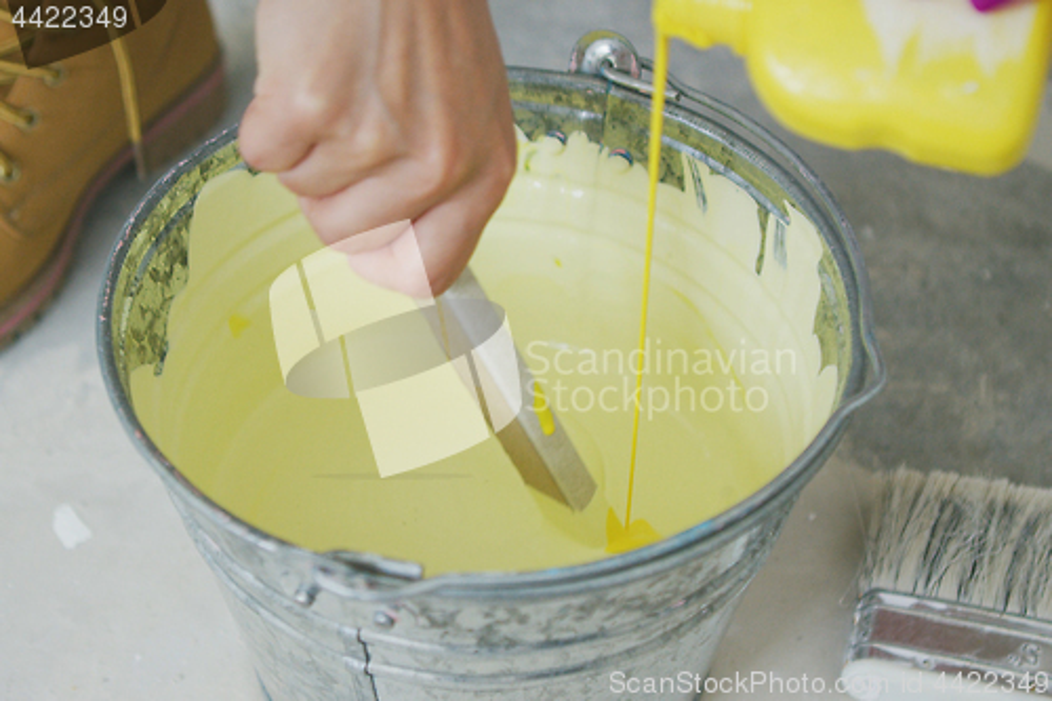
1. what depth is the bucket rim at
Looks like 53.5 centimetres.
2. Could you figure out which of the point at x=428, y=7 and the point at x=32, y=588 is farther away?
My answer is the point at x=32, y=588.
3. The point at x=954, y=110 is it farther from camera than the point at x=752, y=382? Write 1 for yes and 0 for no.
0
